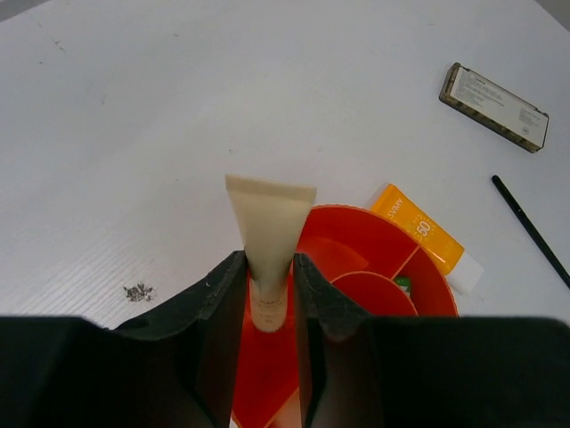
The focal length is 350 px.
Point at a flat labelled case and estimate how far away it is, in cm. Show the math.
Position in the image: (492, 107)
Edge pixels: (444, 78), (545, 136)
Span in the image = sqrt((545 - 444)^2 + (136 - 78)^2) = 116 px
Actual span: about 13.1 cm
Depth = focal length * actual span / span in the image = 350 * 13.1 / 116 = 39.5 cm
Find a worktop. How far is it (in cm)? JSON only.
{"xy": [134, 134], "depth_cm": 29.4}
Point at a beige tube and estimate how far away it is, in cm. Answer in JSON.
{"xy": [270, 209], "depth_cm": 12.1}
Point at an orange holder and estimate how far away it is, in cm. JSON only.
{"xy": [356, 234], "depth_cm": 24.7}
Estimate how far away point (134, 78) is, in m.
0.308
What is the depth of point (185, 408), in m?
0.068
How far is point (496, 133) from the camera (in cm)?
38.5
